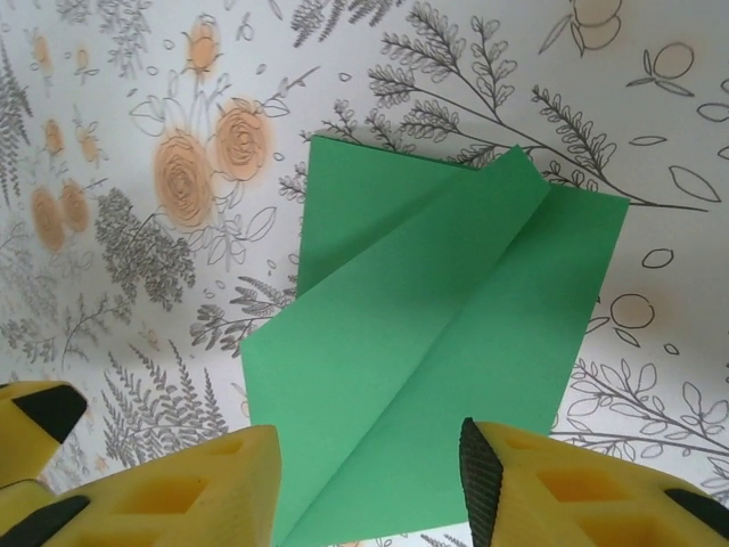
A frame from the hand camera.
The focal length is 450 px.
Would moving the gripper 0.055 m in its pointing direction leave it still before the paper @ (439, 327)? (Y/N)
N
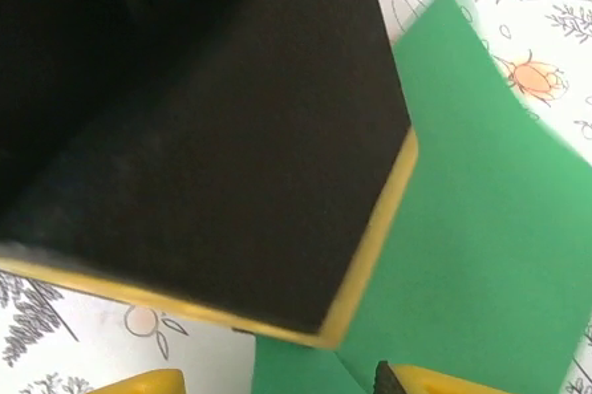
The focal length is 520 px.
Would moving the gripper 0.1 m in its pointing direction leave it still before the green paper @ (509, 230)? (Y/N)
N
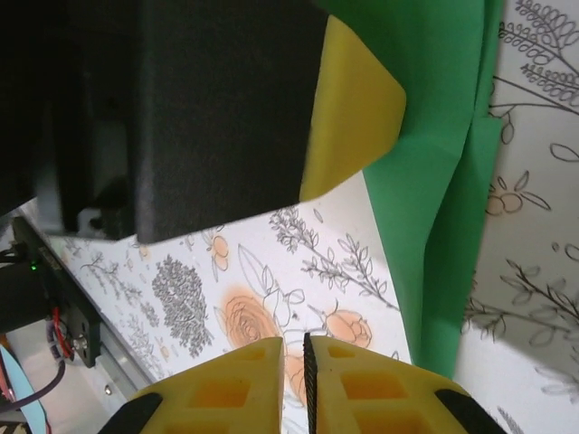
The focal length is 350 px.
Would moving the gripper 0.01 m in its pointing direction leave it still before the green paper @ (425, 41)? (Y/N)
Y
